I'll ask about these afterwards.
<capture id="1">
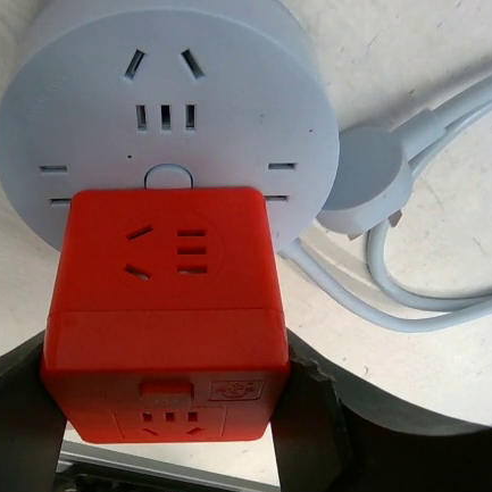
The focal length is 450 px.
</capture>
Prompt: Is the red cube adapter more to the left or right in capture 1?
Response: left

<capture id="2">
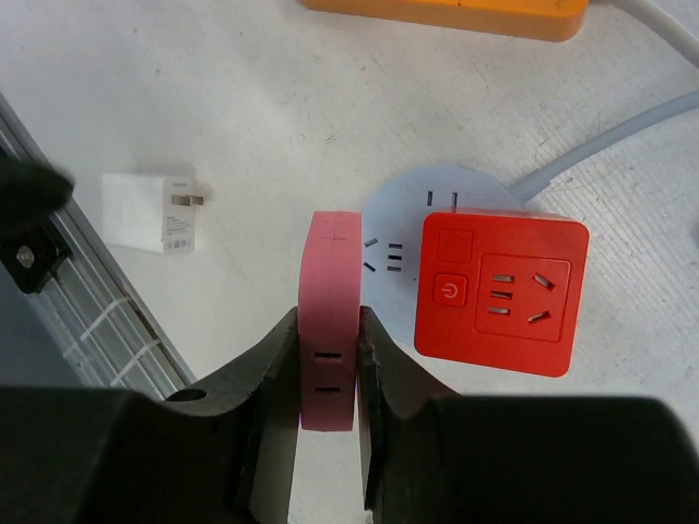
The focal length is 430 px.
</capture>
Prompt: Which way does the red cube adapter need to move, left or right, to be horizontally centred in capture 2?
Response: left

